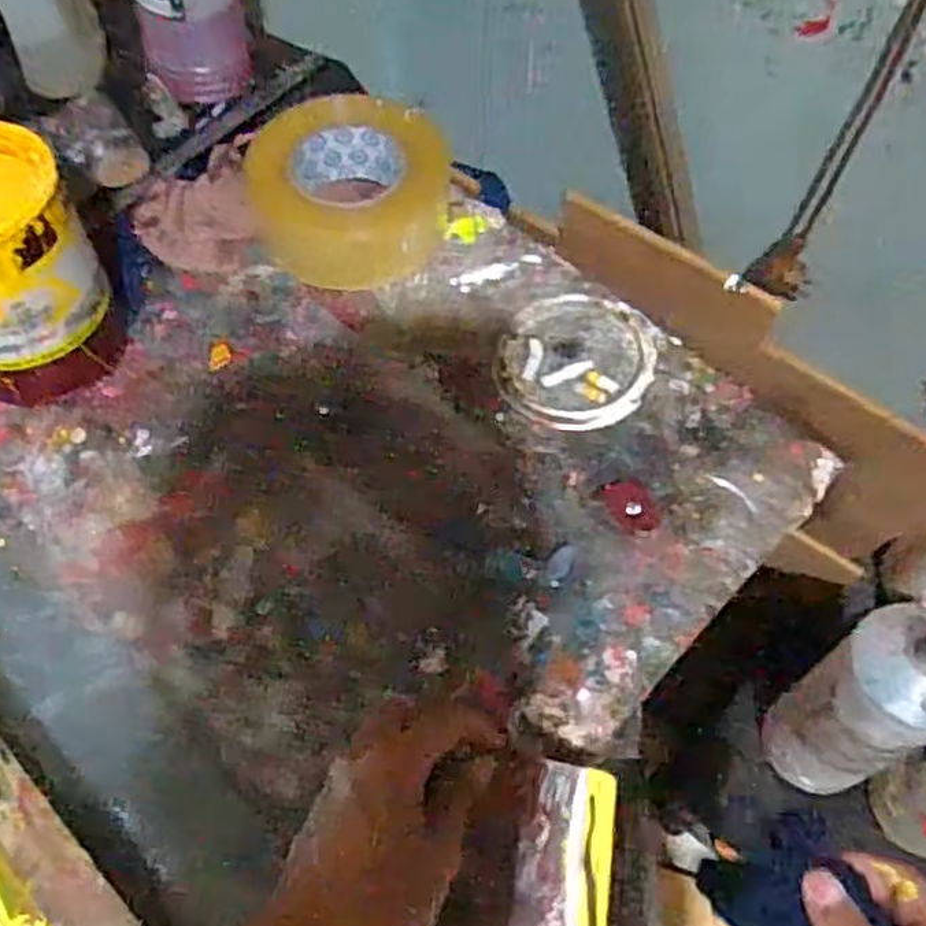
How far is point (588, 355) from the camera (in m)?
0.571
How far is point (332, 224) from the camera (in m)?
0.602
